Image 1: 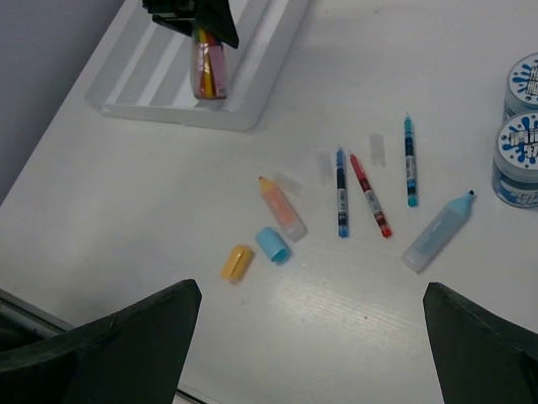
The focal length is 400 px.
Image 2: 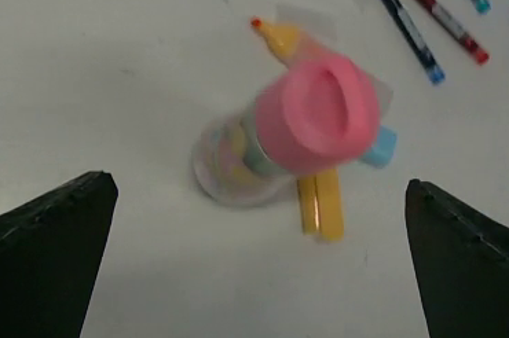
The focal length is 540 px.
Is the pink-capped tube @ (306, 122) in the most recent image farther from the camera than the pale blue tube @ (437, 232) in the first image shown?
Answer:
no
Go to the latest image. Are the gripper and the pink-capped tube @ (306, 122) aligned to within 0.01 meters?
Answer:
no
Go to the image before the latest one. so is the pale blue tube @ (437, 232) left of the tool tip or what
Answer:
no
